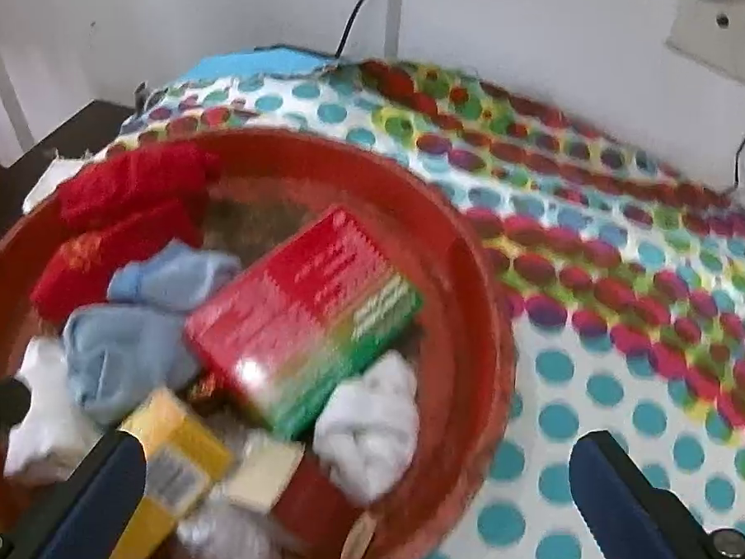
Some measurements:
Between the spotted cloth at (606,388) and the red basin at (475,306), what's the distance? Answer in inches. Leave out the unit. 3.7
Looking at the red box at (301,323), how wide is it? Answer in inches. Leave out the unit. 2.8
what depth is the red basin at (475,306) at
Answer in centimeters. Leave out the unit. 27.7
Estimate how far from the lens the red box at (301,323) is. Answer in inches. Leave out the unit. 9.4
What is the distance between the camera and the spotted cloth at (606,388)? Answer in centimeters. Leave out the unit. 26.8
